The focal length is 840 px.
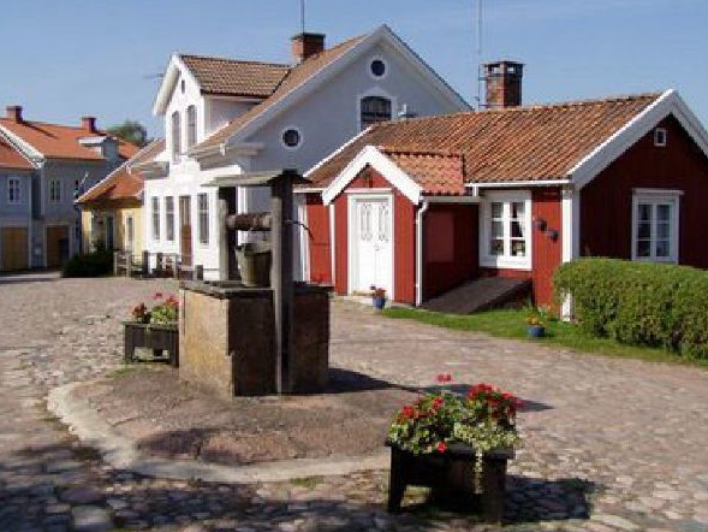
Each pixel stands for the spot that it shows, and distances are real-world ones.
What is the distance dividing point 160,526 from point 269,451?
5.13 ft

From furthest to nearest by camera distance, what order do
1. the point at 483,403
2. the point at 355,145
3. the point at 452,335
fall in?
the point at 355,145 → the point at 452,335 → the point at 483,403

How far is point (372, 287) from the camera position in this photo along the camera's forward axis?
19.2 metres

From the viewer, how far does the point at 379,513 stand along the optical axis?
5.60m

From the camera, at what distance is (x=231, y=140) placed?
2253 cm

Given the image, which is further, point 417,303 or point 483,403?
point 417,303

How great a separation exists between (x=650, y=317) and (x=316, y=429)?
736 centimetres

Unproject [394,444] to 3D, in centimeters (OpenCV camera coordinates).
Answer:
(27, 118, 557)

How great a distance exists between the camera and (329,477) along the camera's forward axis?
20.8 ft

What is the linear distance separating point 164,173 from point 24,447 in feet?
75.8

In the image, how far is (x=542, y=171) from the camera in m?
16.7

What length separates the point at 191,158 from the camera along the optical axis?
83.7 ft

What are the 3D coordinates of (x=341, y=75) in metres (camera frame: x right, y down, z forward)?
(-0.35, -5.57, 24.61)

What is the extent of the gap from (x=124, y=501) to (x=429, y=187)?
1265 cm

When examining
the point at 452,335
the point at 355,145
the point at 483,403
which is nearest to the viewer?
the point at 483,403

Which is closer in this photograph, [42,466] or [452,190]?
[42,466]

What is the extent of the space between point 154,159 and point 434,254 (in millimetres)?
15328

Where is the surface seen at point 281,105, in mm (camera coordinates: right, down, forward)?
(-1999, -4447, 23289)

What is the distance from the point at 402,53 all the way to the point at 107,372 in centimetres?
1721

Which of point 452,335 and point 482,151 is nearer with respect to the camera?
point 452,335

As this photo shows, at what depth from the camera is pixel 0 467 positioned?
6574mm

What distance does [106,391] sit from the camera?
357 inches

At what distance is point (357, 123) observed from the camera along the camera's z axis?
25168 mm
